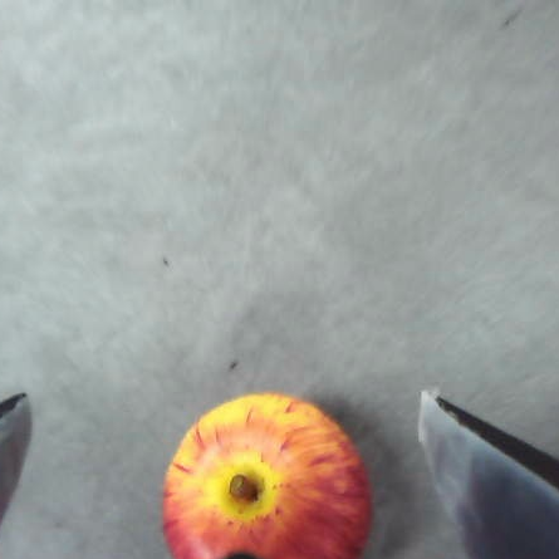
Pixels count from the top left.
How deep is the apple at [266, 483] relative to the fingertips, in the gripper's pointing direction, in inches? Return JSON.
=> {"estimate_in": 1.1}
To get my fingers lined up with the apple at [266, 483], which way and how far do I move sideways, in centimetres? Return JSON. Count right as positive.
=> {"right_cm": 1.1}
